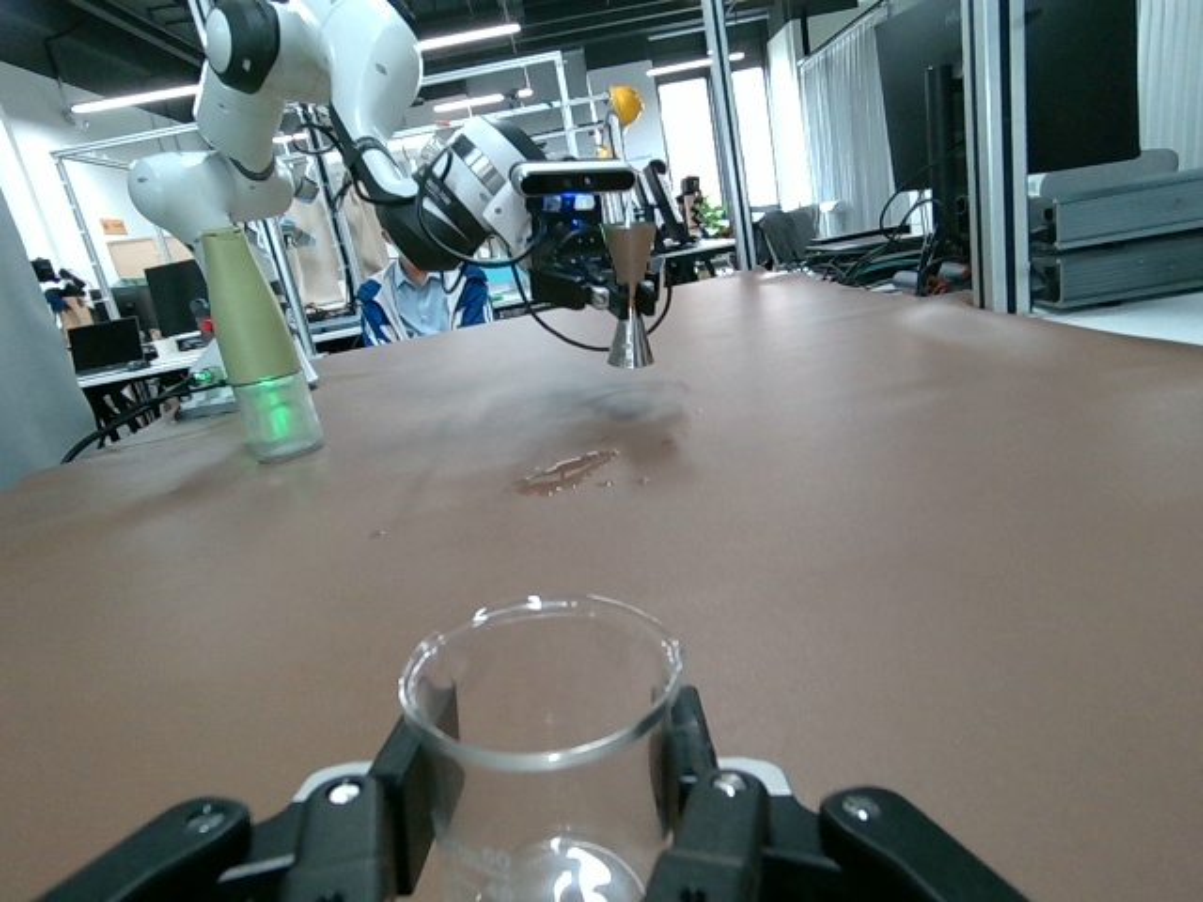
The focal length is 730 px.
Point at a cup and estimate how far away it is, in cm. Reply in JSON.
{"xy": [561, 684], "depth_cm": 15.7}
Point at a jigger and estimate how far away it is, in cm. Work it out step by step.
Location: (628, 243)
Edge pixels: (630, 224), (630, 367)
Span in the image = 367 - 224 = 143 px
Real span ≈ 12.4 cm
Depth = focal length * real span / span in the image = 730 * 12.4 / 143 = 63.3 cm
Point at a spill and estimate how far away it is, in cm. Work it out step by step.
Location: (566, 474)
Edge pixels: (517, 490), (610, 461)
Span in the image = sqrt((610 - 517)^2 + (490 - 461)^2) = 97 px
Real span ≈ 7.2 cm
Depth = focal length * real span / span in the image = 730 * 7.2 / 97 = 54.2 cm
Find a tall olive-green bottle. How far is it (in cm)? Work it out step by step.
Location: (265, 374)
Edge pixels: (220, 230), (292, 456)
Span in the image = sqrt((292 - 220)^2 + (456 - 230)^2) = 237 px
Real span ≈ 22.8 cm
Depth = focal length * real span / span in the image = 730 * 22.8 / 237 = 70.2 cm
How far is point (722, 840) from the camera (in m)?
0.097
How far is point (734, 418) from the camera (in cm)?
58.9
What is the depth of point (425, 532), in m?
0.466
